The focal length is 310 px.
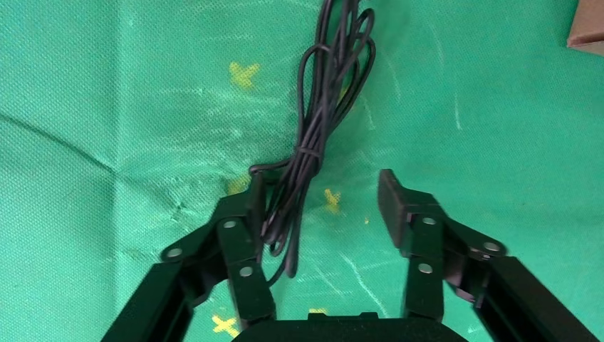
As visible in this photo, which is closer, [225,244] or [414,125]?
[225,244]

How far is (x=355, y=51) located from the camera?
14.6 cm

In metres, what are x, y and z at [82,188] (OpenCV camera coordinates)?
(-0.108, 0.007, 0.150)

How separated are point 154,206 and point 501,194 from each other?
20.1 cm

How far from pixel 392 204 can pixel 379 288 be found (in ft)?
0.274

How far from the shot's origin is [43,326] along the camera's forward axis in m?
0.164

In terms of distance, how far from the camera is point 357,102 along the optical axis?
16.1 centimetres

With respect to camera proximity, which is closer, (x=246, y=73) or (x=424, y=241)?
(x=424, y=241)

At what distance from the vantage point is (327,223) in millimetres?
177

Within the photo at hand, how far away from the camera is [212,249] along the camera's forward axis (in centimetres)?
11.0

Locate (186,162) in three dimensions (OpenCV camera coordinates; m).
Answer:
(-0.058, -0.006, 0.155)

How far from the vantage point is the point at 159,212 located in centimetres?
15.9

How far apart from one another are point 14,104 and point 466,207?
23.9 centimetres

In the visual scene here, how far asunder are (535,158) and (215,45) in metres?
0.195

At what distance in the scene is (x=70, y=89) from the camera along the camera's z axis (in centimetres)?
13.8

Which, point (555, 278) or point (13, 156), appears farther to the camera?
point (555, 278)

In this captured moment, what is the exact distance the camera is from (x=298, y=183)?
0.516ft

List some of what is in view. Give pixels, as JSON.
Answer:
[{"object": "thin cord", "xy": [320, 121]}]
